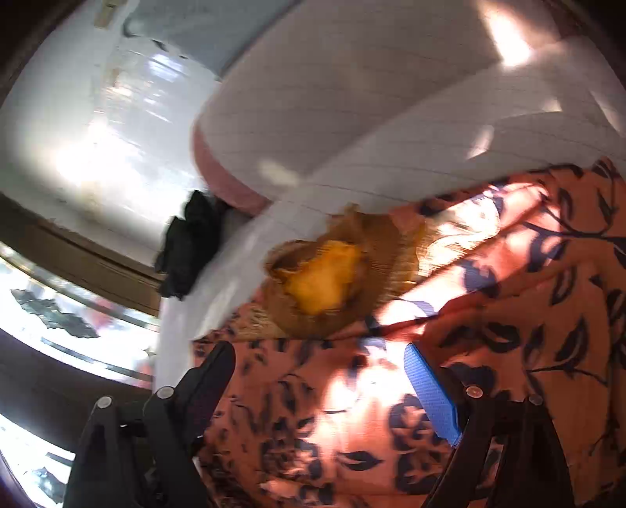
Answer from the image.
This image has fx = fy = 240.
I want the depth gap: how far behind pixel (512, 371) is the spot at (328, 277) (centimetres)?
About 10.9cm.

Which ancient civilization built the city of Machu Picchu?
The Inca built Machu Picchu.

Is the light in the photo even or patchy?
Patchy, with bright sunlit spots

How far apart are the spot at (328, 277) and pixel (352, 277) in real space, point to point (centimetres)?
About 2.2cm.

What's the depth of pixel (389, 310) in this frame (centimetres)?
About 14.2cm.

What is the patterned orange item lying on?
A pale, quilted-looking surface

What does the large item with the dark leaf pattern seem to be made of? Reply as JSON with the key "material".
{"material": "fabric"}

